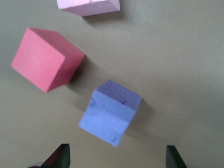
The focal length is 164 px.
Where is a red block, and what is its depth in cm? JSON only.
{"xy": [45, 58], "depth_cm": 20.5}
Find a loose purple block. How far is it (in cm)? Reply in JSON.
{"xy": [111, 113], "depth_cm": 20.9}
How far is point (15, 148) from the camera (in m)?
0.333
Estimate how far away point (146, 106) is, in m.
0.260
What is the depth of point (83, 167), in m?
0.315
